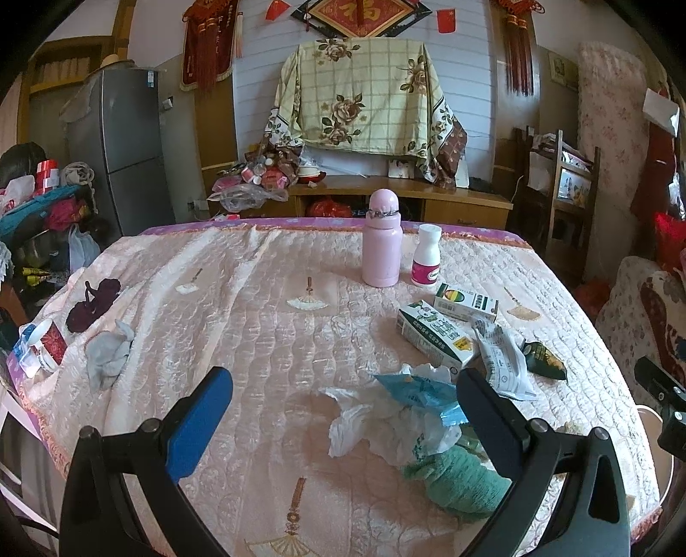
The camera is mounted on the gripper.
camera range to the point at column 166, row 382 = 28.8 centimeters
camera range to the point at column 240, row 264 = 53.1 centimeters
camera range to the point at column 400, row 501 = 18.1 centimeters
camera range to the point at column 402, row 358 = 33.0 centimeters
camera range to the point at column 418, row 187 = 141.6 centimeters
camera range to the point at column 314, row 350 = 34.9 centimeters
